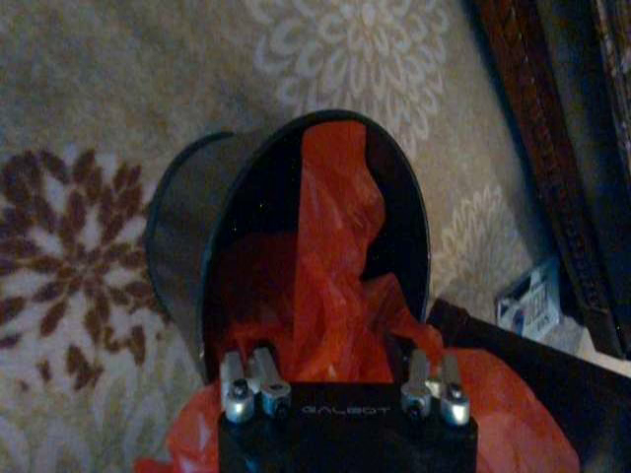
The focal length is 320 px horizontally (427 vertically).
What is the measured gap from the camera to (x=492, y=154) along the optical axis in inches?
31.49

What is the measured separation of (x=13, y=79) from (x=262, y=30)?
28.6 centimetres

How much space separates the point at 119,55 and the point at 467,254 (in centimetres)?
75.2

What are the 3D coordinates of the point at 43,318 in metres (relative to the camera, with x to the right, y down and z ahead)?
(-0.306, 0.065, 0.352)

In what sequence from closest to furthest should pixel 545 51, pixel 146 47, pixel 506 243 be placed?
pixel 146 47, pixel 545 51, pixel 506 243

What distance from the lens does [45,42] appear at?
33.4cm

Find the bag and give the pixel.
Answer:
[330,285]

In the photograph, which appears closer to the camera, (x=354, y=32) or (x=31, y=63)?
(x=31, y=63)

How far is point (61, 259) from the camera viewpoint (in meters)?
0.356

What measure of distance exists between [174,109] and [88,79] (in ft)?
0.295

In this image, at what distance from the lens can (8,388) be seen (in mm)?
341

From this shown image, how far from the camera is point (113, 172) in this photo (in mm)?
377

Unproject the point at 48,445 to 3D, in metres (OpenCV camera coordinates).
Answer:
(-0.311, 0.177, 0.364)

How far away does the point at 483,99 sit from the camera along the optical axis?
2.483 ft

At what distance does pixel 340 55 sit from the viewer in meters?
0.537

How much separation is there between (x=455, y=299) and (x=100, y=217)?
72.4 centimetres

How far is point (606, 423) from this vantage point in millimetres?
475

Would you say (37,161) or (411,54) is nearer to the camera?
(37,161)
